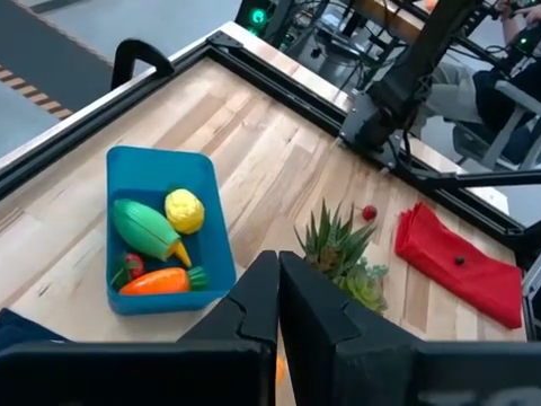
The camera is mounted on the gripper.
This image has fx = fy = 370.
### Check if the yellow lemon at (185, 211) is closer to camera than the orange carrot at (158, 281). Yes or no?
No

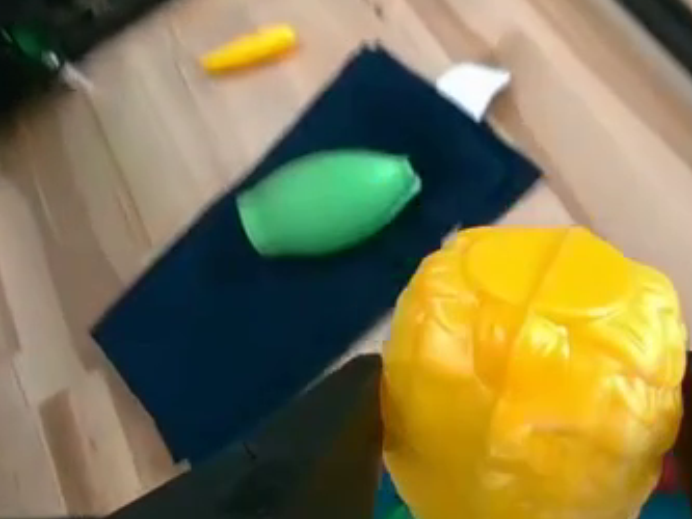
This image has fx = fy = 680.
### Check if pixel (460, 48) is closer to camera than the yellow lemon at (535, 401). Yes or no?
No

